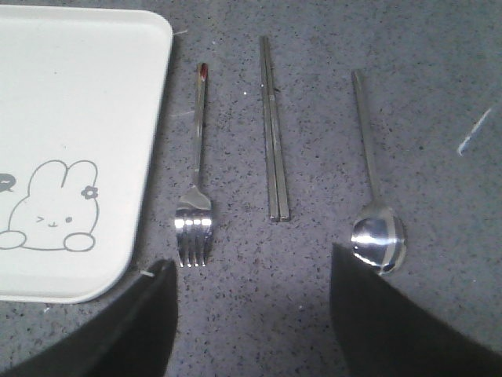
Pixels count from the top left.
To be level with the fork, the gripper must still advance 15 centimetres.
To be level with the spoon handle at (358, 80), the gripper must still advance 25 centimetres.
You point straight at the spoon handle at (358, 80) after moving 9 centimetres right and 3 centimetres up.
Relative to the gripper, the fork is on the left.
